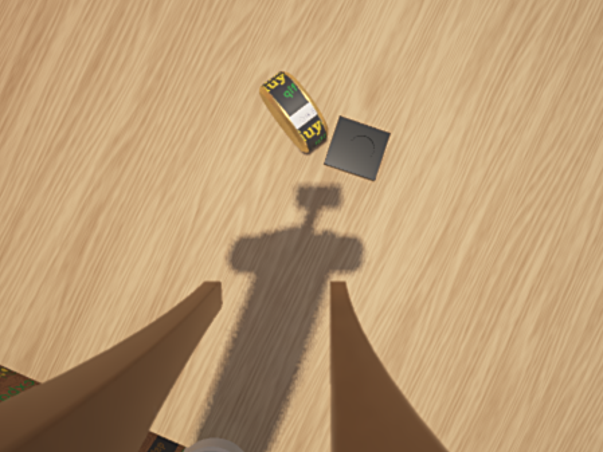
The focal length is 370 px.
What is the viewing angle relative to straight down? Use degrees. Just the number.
2
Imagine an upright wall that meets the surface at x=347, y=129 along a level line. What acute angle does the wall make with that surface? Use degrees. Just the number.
90
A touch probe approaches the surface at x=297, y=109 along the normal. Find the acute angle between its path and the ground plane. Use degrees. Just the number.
78
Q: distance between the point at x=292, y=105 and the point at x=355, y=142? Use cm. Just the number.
11
